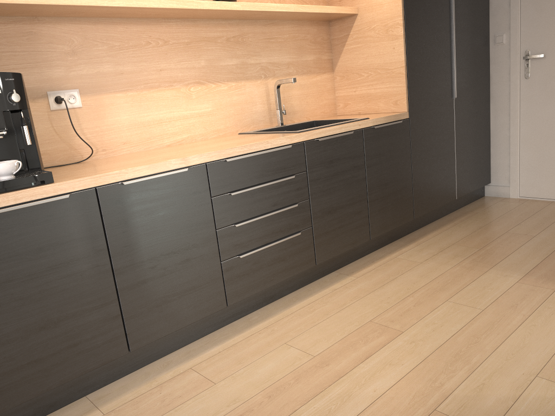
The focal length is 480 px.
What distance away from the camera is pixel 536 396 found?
1.59 meters

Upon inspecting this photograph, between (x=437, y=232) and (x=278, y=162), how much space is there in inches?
59.4

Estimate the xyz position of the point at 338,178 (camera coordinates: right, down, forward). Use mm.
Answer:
(346, -168, 2727)

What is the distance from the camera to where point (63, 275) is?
5.71 ft

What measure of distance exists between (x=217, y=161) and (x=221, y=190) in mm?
132

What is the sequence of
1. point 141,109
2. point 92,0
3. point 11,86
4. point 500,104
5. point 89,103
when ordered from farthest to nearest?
point 500,104
point 141,109
point 89,103
point 92,0
point 11,86

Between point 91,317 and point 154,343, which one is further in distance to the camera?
point 154,343

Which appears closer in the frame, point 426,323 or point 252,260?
point 426,323

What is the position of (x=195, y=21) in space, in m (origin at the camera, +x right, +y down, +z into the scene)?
(-0.46, -1.04, 2.67)

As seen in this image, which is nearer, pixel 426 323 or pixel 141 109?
pixel 426 323

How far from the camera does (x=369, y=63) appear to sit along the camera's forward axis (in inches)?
128

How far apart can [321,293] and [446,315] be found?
66cm

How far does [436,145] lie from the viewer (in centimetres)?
342

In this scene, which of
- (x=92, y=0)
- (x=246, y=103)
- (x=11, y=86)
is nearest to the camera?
(x=11, y=86)

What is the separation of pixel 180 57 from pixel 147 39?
206 millimetres

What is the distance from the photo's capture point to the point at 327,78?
3.45m

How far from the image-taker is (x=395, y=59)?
310 centimetres

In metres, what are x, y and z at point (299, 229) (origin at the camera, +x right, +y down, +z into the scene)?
(0.12, 0.11, 2.55)

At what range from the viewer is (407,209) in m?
3.24

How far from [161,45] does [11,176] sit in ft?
3.95

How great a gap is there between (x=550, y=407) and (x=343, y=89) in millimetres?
2465

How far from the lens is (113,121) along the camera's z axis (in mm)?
2416

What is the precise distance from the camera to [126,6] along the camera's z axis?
2.14 m
